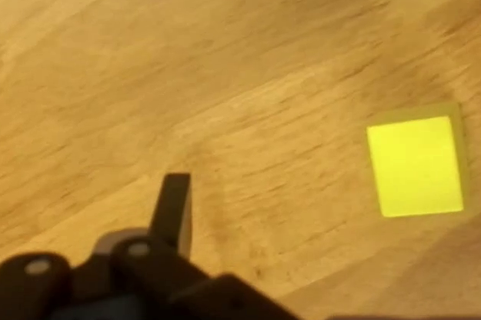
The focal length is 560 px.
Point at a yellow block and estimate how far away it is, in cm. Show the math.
Position in the image: (417, 166)
Endpoints: (371, 164), (462, 156)
Size in pixels = sqrt((462 - 371)^2 + (164 - 156)^2) = 91 px
Actual size ≈ 3.0 cm
Depth = focal length * actual size / size in pixels = 560 * 3.0 / 91 = 18.5 cm
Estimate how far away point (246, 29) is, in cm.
22.9
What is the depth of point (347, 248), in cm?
23.7
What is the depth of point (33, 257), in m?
0.108
